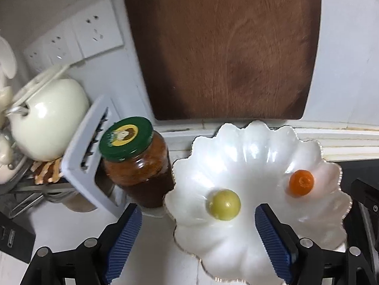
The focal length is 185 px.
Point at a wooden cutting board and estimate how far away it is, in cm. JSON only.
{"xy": [224, 43], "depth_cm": 21.2}
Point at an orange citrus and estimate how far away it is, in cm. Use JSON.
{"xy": [301, 182], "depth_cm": 26.4}
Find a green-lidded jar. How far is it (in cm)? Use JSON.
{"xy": [137, 161], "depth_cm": 23.1}
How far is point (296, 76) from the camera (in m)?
0.230
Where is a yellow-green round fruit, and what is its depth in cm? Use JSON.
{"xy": [224, 204], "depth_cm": 25.5}
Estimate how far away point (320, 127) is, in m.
0.338
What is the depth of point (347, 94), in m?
0.263
